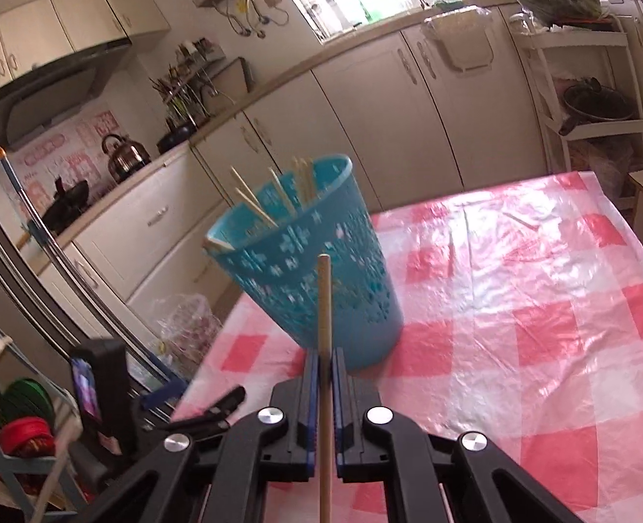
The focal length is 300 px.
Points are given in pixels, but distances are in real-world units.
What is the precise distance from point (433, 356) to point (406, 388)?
3.6cm

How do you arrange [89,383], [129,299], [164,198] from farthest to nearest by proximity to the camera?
[164,198], [129,299], [89,383]

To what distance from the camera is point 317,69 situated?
97.5 cm

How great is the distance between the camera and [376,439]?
0.069 m

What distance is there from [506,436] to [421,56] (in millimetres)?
1091

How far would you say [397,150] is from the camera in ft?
3.595

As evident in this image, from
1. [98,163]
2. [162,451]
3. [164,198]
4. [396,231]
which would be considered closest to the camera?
[162,451]

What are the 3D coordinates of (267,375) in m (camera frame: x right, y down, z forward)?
(-0.059, 0.122, 0.305)

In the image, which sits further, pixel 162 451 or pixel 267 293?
pixel 267 293

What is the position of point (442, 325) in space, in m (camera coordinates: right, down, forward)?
(0.108, 0.056, 0.249)

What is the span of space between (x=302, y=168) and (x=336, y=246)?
0.106 meters

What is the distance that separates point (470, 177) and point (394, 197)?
33.9 centimetres

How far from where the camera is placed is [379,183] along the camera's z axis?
1222mm

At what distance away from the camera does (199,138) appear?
1.336m

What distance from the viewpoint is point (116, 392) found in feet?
0.502

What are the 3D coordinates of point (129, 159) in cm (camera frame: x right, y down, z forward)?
(-99.8, -55.4, 127.5)

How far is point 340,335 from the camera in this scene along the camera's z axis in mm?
228

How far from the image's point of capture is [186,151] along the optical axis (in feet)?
4.433

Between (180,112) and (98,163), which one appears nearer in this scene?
(98,163)

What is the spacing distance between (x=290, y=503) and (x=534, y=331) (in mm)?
234

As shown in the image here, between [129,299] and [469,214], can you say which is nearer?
[469,214]

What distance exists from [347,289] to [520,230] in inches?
8.77

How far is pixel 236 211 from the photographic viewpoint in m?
0.273
